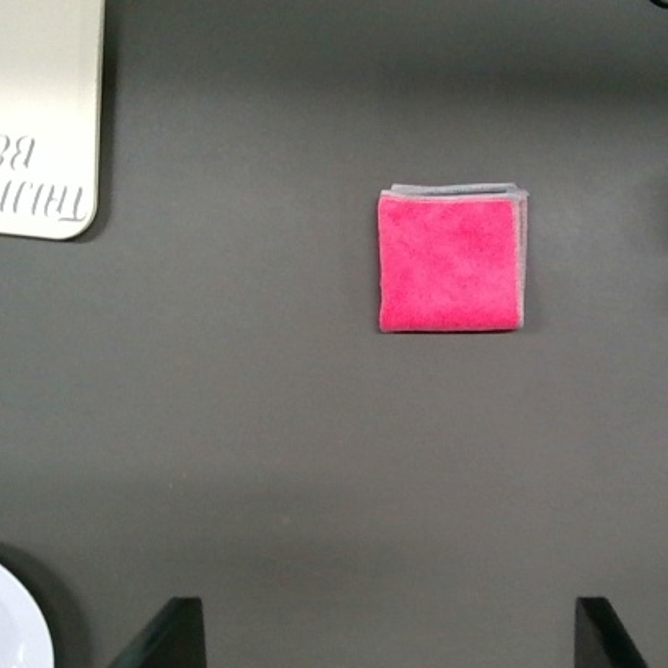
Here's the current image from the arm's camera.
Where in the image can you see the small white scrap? Small white scrap not visible.
I'm wondering whether the pink cloth is less wide than 20 cm. (Y/N) Y.
